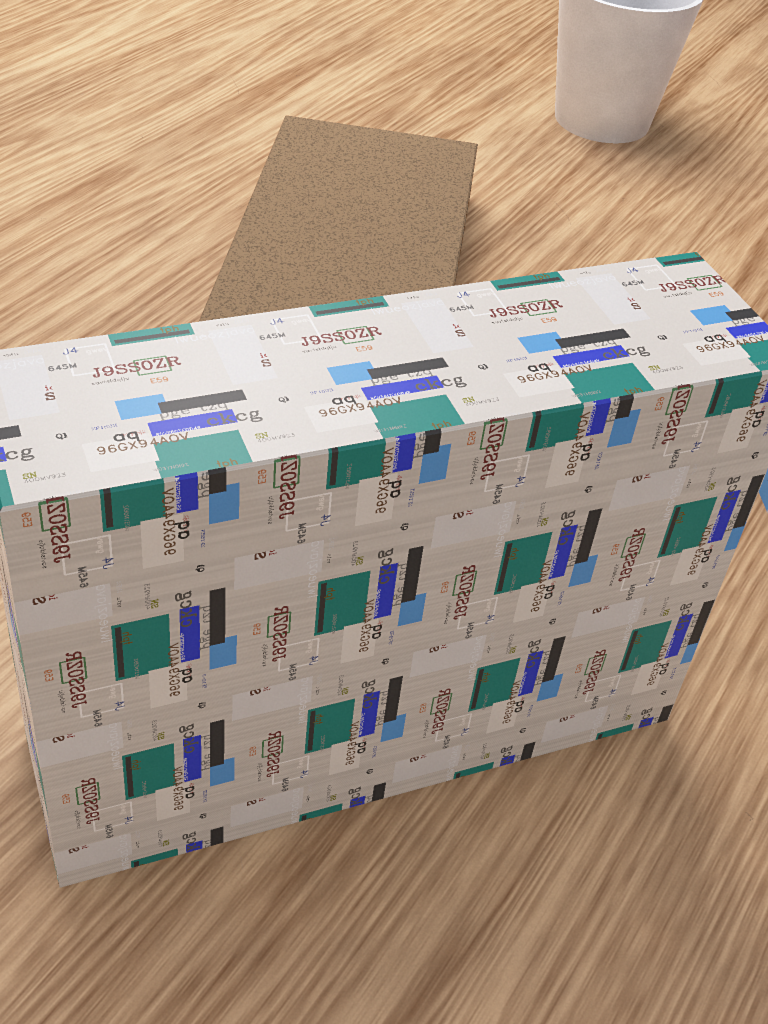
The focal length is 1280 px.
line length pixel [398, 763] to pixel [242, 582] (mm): 110
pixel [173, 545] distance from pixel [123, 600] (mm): 20
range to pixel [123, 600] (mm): 303
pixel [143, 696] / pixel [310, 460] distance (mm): 83
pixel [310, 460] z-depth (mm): 294
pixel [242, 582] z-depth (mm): 314
